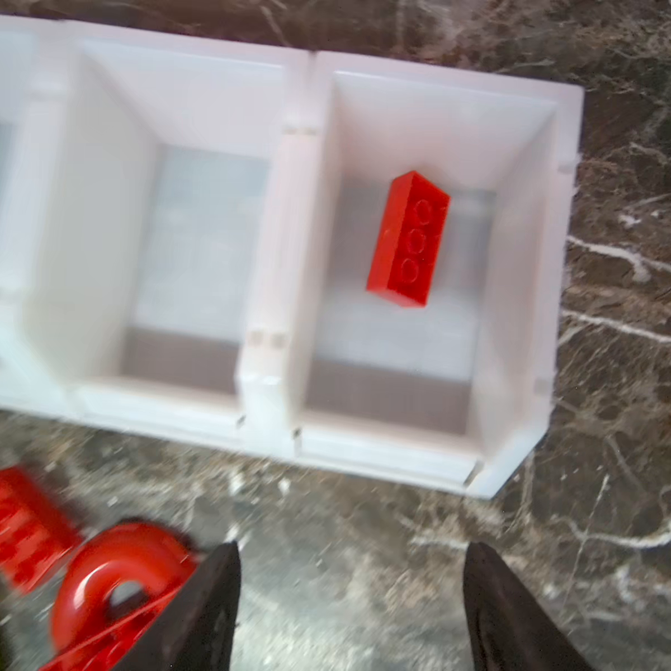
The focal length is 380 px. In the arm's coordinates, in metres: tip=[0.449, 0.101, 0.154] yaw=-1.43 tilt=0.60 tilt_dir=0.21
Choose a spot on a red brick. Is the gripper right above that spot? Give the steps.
Red brick: at (407, 237)
Spot straight below the gripper: (359, 475)
Error right in the image: about 0.027 m
Error up in the image: about 0.119 m
Image right, in the arm's axes = (cos(yaw), sin(yaw)) = (cos(-1.43), sin(-1.43)) = (0.140, -0.990)
Image up, in the arm's axes = (-sin(yaw), cos(yaw)) = (0.990, 0.140)
Move = error right * image right + error up * image up = 0.027 * (0.140, -0.990) + 0.119 * (0.990, 0.140) = (0.122, -0.010) m
Goal = tip + move = (0.449, 0.101) + (0.122, -0.010) = (0.571, 0.091) m
Distance to move = sqrt(0.122^2 + (-0.010)^2) = 0.122 m
Lined up (within 0.02 m)? 0.122 >= 0.02, so no
